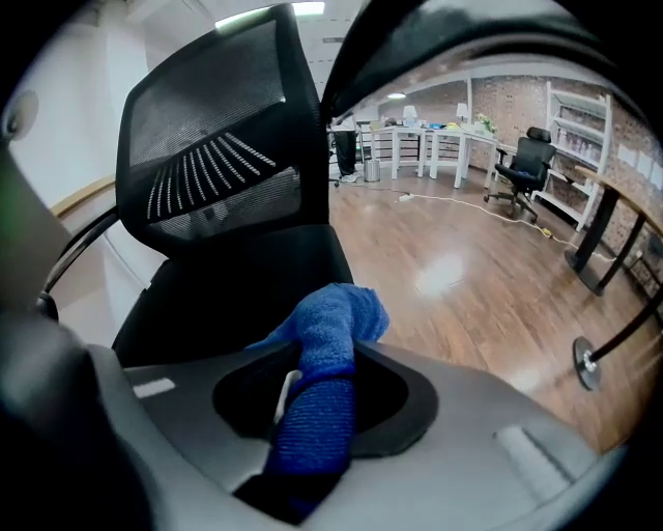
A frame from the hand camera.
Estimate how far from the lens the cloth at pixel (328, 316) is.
0.101 m

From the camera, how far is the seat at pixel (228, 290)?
0.225 m

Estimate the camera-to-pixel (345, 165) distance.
2.273 m

